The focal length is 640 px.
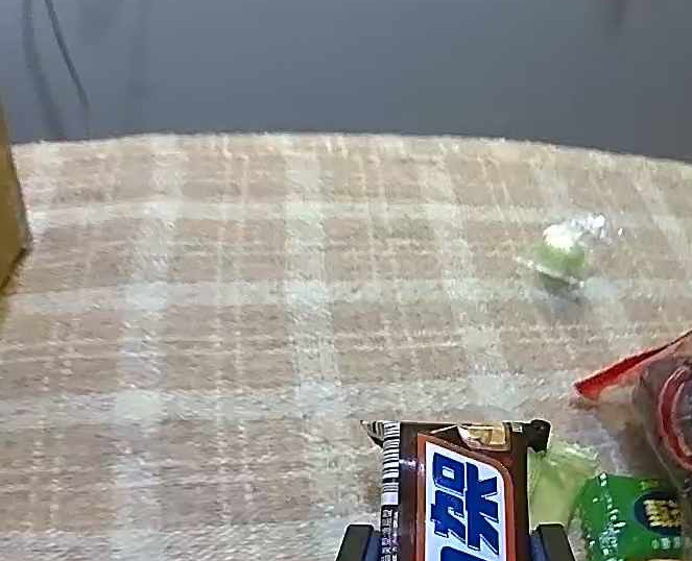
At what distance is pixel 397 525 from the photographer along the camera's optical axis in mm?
108

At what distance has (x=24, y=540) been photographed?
12.8cm

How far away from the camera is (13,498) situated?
0.444ft

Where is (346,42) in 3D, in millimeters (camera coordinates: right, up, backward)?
(-7, 250, -641)

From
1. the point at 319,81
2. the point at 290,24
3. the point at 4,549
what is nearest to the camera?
the point at 4,549

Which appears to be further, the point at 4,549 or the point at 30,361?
the point at 30,361

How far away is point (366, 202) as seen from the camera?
22.5 centimetres

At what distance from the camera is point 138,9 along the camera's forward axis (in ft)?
1.921

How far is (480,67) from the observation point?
0.677 meters

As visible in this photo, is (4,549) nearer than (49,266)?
Yes

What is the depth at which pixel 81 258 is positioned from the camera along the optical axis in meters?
0.193

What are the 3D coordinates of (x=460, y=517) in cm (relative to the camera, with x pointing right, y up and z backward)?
(2.0, -4.2, -10.8)

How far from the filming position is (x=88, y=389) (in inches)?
6.27

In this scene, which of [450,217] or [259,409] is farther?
[450,217]

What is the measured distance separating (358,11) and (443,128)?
180 mm

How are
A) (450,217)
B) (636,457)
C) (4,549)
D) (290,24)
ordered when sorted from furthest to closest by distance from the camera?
1. (290,24)
2. (450,217)
3. (636,457)
4. (4,549)

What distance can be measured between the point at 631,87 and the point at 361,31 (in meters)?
0.335

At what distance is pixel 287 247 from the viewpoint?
0.204 metres

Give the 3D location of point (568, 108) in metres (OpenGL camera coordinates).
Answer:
(0.258, 0.214, -0.724)

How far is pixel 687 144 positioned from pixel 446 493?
82.6 cm

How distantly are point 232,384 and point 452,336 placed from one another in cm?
6.5

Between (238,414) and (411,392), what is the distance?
46 mm

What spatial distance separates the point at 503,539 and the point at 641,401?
68 mm
